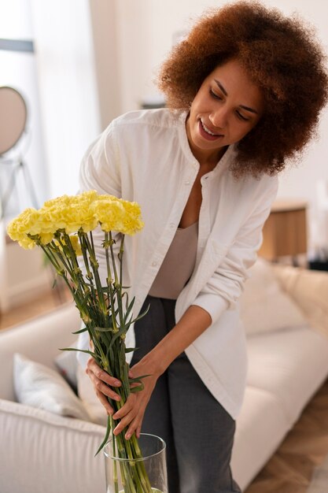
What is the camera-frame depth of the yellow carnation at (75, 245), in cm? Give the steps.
Edge pixels: (72, 234), (79, 256)
True size across the line of sight ≈ 3.9 cm
Size in pixels = √((79 - 72)² + (256 - 234)²) = 23 px
Focal length ≈ 650 px
Distance = focal length · true size / size in pixels = 650 · 3.9 / 23 = 110.2 cm
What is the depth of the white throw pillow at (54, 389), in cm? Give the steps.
Edge pixels: (13, 381), (88, 414)
True size across the line of sight ≈ 25.8 cm
Size in pixels = √((88 - 13)² + (414 - 381)²) = 82 px
Distance = focal length · true size / size in pixels = 650 · 25.8 / 82 = 204.5 cm
